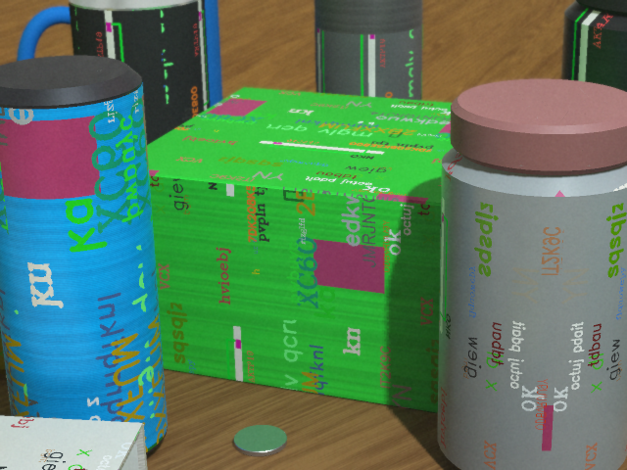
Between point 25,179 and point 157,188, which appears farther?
point 157,188

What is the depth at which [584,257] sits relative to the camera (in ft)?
1.202

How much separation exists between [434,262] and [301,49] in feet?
11.388

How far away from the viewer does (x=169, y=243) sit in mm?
469

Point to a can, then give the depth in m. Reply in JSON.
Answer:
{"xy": [78, 245], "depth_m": 0.386}

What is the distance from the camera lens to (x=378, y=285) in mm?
443

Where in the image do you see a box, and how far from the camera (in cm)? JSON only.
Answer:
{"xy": [304, 244], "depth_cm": 44.8}

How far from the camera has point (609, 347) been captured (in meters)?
0.382

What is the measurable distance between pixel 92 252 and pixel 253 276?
0.285 ft

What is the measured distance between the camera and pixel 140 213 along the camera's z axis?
0.399 meters

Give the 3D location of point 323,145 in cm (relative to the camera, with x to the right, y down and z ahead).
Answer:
(0.4, -3.5, 49.0)

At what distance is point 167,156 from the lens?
0.481 metres

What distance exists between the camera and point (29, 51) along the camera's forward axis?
2.301 feet

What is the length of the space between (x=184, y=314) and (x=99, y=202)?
104 millimetres

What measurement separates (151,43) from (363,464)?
25.3cm

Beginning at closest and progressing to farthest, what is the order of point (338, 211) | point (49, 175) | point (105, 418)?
point (49, 175), point (105, 418), point (338, 211)

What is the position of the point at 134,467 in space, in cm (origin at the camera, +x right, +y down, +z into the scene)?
(-5.6, 7.2, 38.7)

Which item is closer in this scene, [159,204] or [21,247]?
[21,247]

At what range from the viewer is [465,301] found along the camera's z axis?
38.5 centimetres
